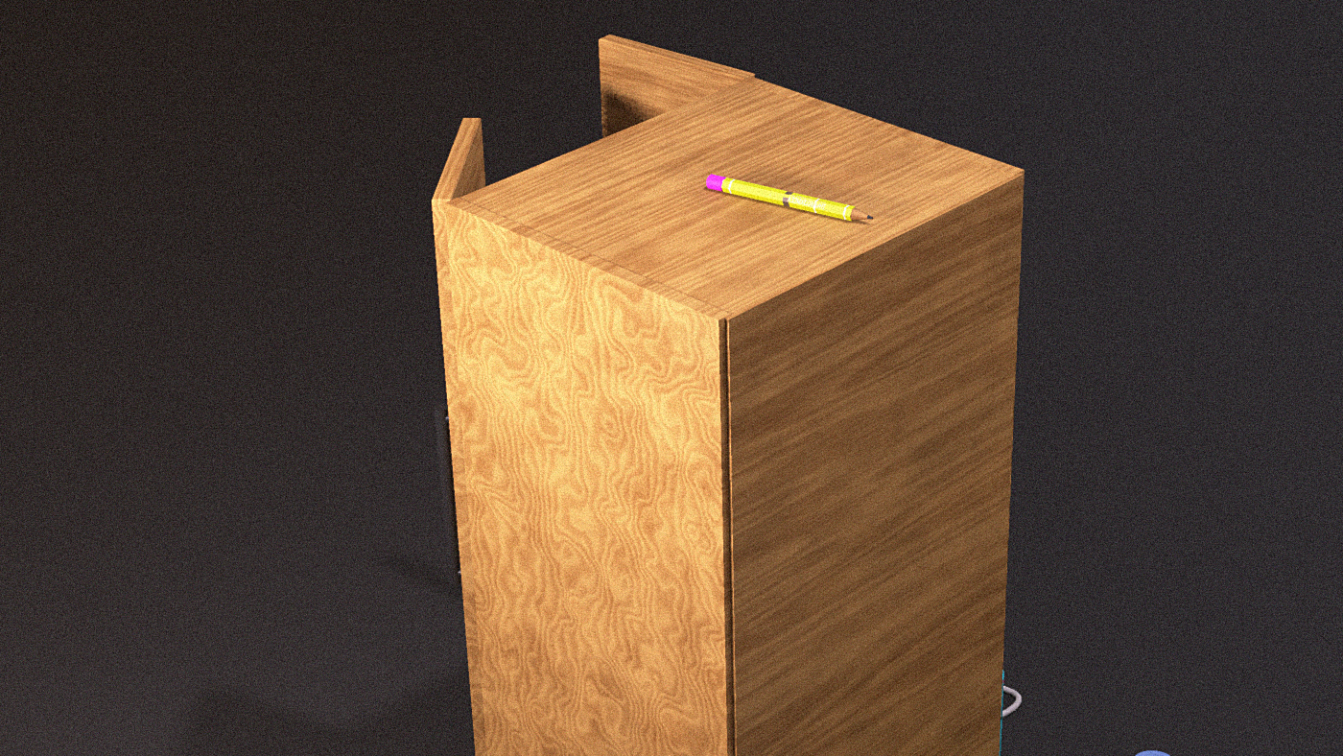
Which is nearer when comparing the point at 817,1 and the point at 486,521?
the point at 486,521

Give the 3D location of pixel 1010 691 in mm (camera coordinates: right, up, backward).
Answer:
(317, -292, -2380)

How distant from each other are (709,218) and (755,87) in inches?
9.53

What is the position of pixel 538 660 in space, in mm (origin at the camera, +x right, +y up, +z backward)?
(-102, -217, -1955)

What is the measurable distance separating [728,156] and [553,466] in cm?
26.4

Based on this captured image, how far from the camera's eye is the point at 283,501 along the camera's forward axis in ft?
8.939

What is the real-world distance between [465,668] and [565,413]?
0.691 meters

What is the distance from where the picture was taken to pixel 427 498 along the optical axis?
272.2 cm

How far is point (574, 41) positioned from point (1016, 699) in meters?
1.787

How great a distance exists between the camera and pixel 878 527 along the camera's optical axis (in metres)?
1.858

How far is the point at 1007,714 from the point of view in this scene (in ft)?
7.715

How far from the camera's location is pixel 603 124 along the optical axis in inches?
84.18

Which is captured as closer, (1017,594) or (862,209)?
(862,209)

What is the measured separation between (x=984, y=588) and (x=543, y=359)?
16.61 inches

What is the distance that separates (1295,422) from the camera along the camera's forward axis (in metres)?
2.814

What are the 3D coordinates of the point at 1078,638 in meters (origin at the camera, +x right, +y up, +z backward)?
(0.393, -0.251, -2.460)

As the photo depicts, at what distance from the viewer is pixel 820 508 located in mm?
1799

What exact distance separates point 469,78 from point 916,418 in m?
2.036

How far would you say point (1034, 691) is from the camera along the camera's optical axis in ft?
7.831

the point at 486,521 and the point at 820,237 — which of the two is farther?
the point at 486,521

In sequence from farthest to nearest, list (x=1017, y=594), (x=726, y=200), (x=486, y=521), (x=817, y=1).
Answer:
(x=817, y=1)
(x=1017, y=594)
(x=486, y=521)
(x=726, y=200)

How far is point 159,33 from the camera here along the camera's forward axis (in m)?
3.969

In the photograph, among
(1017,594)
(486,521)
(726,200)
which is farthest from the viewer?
(1017,594)
